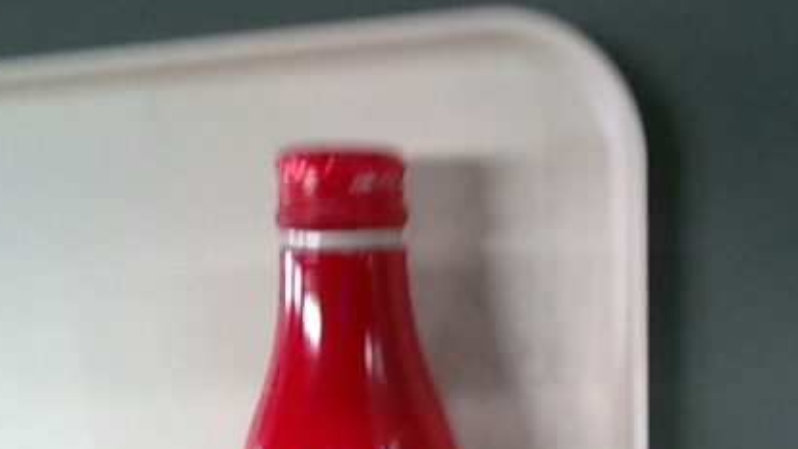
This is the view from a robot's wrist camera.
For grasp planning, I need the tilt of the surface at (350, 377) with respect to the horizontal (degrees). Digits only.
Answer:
31
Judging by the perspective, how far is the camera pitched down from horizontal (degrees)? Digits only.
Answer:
69
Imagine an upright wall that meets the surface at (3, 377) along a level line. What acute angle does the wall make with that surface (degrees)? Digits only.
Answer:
89
